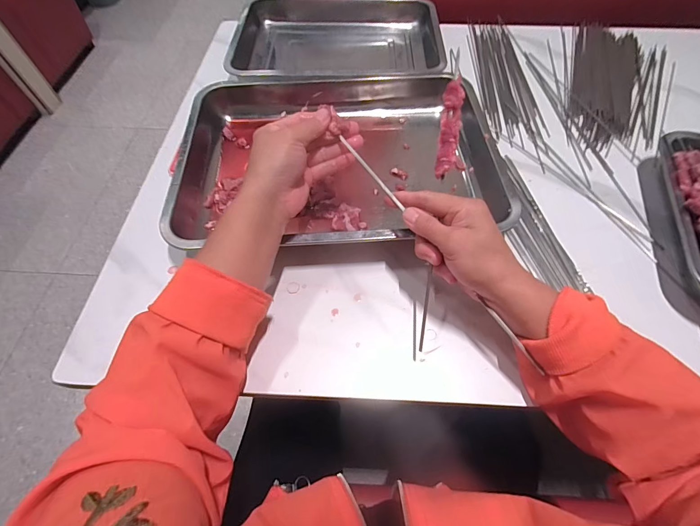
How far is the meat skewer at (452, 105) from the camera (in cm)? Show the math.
Edge pixels: (450, 49), (447, 174)
Real size ≈ 12.0 cm
Size in pixels = √((450 − 447)² + (174 − 49)²) = 125 px
Focal length ≈ 350 px
Distance from the camera = focal length × real size / size in pixels = 350 × 12.0 / 125 = 33.6 cm
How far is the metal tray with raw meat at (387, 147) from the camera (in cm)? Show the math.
Edge pixels: (159, 221), (521, 208)
Real size ≈ 47.8 cm
Size in pixels = √((521 − 159)² + (221 − 208)²) = 362 px
Distance from the camera = focal length × real size / size in pixels = 350 × 47.8 / 362 = 46.2 cm
